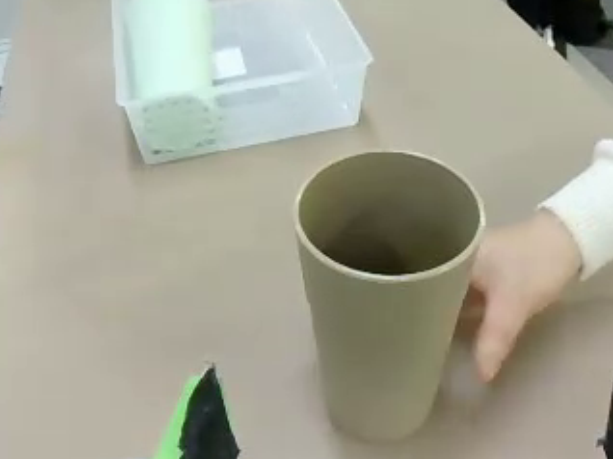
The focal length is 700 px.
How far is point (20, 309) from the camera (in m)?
0.443
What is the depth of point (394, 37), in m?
0.759
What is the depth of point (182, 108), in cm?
53.9
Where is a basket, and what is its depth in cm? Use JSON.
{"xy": [290, 8], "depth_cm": 80.0}
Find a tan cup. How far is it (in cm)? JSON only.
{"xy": [390, 220], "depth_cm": 36.6}
